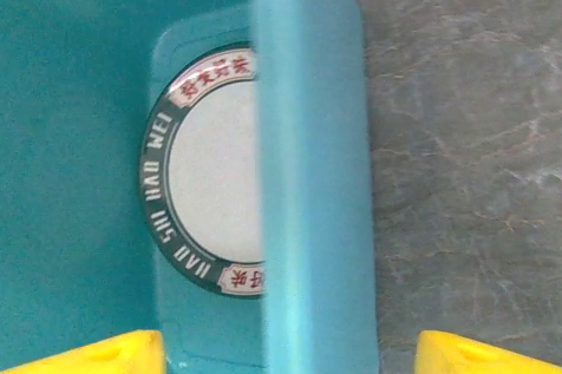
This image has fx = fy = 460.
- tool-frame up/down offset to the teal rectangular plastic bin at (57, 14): 0.038 m up
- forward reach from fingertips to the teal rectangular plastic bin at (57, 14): 0.253 m
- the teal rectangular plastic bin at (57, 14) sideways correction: 0.155 m to the left
